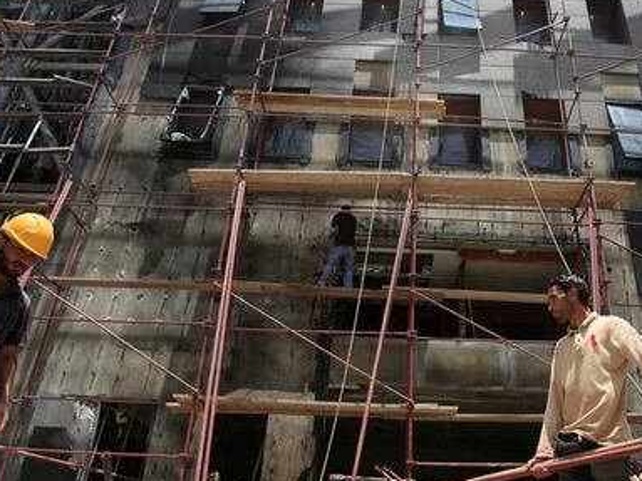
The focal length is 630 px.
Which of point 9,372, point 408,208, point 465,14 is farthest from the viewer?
point 465,14

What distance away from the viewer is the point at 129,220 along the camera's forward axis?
40.2 ft

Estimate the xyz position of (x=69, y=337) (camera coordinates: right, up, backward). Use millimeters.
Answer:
(-4059, -1601, -11106)

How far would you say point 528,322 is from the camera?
12194 millimetres

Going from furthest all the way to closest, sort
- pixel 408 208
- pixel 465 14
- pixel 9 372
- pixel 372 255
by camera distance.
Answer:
pixel 465 14, pixel 372 255, pixel 408 208, pixel 9 372

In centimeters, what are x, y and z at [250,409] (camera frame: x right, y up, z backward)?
(-94, -237, -908)

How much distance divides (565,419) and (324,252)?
8330 millimetres

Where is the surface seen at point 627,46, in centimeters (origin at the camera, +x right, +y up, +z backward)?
(701, 444, -1359)

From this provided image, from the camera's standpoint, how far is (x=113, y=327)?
36.6 feet

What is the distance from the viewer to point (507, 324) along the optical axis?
1222 centimetres

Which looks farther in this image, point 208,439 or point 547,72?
point 547,72

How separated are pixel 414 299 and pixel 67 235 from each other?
6.45 m

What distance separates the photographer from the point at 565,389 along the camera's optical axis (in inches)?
137

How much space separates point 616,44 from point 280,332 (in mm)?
10095

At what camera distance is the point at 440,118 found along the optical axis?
11.5m

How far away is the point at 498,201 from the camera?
1088cm

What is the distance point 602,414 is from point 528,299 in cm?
636

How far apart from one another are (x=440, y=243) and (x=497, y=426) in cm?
352

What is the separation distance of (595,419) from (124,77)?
1302 centimetres

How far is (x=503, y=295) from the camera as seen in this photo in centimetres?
955

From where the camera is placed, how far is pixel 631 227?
1130cm

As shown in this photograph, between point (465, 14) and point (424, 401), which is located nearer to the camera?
point (424, 401)

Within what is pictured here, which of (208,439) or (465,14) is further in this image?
(465,14)
